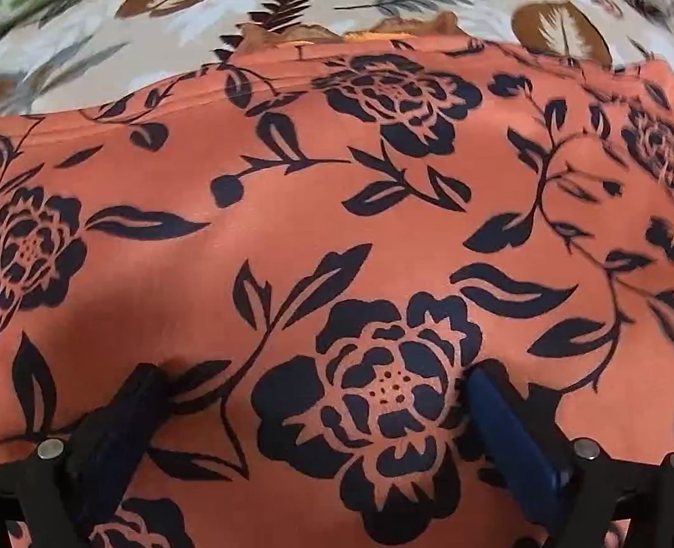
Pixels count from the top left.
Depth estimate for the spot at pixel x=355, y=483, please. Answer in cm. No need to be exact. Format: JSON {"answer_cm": 9}
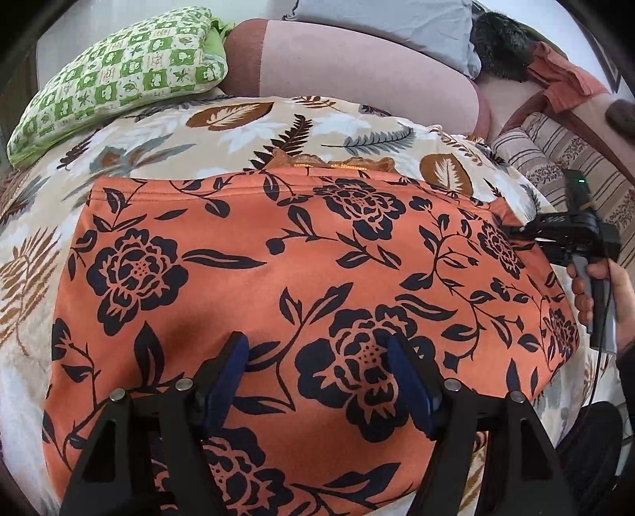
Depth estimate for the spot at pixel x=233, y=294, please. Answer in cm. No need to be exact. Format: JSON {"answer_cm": 12}
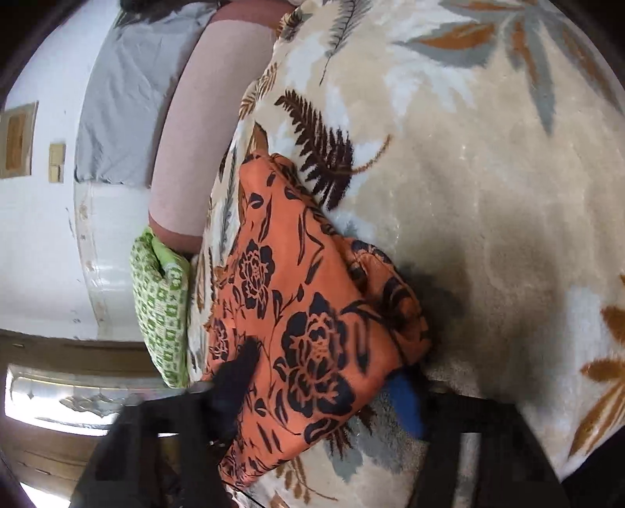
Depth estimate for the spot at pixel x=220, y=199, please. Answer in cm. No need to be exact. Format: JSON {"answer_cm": 48}
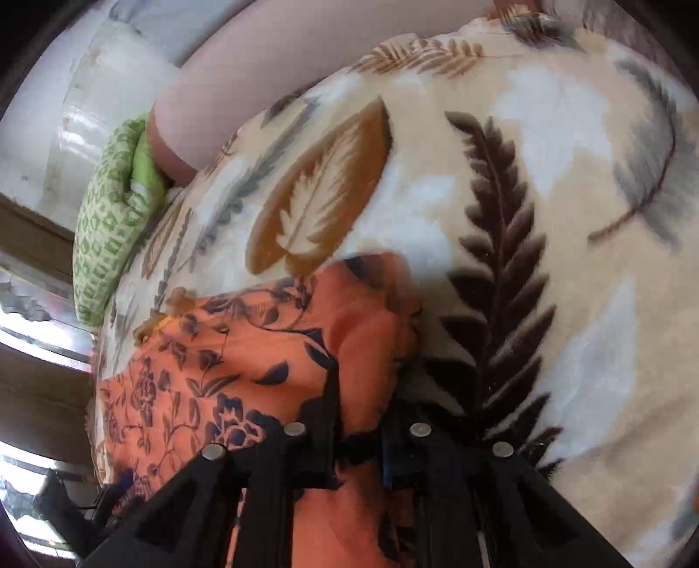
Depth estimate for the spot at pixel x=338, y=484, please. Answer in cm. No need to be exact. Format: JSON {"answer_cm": 7}
